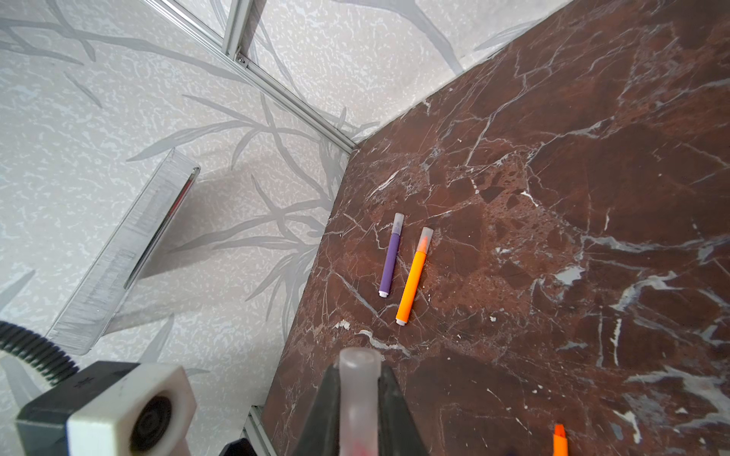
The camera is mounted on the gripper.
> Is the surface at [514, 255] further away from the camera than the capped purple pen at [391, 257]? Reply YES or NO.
NO.
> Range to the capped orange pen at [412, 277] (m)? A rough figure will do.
Roughly 0.36 metres from the viewpoint.
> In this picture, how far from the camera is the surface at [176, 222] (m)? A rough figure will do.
Roughly 0.57 metres.
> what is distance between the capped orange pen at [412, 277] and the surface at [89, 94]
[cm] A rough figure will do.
That's roughly 71 centimetres.
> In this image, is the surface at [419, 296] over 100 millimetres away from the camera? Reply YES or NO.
YES.
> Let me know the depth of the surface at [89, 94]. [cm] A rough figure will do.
51 centimetres from the camera.
